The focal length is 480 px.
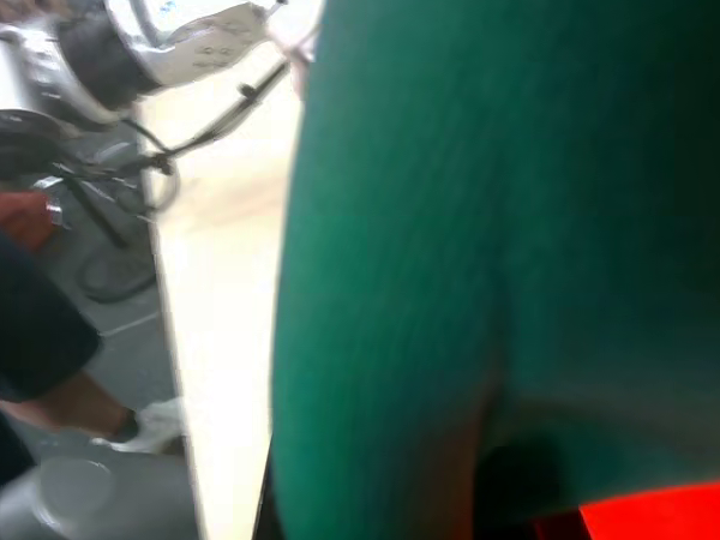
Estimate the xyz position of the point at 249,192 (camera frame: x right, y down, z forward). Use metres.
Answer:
(-0.086, -0.060, 0.367)

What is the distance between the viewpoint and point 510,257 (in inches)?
2.36

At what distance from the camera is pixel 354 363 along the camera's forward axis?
63mm

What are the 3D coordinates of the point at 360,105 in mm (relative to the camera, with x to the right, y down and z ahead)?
(0, -21, 60)

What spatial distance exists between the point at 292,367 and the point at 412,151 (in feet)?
0.113

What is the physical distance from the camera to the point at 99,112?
29.6cm

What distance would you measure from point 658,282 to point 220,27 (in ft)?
0.900

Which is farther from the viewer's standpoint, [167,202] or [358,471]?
[167,202]

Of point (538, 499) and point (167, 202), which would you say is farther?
point (167, 202)

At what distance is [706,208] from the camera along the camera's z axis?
0.058 meters

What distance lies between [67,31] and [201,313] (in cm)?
18.3

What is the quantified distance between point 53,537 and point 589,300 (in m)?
0.472

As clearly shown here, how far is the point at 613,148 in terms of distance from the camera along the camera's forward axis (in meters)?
0.057

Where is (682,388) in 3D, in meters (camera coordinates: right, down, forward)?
(0.046, 0.017, 0.067)

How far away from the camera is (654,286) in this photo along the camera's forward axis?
60mm

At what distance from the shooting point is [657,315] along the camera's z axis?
6.1 centimetres

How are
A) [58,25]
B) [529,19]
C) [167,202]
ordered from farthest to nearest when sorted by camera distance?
[167,202] → [58,25] → [529,19]

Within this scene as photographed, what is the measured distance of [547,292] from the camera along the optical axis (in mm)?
61

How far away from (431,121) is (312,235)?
0.022 metres

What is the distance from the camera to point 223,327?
28.4cm

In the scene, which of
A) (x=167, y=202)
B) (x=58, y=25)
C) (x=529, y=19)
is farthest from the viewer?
(x=167, y=202)

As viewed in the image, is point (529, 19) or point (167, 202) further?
point (167, 202)

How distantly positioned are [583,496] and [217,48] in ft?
0.941
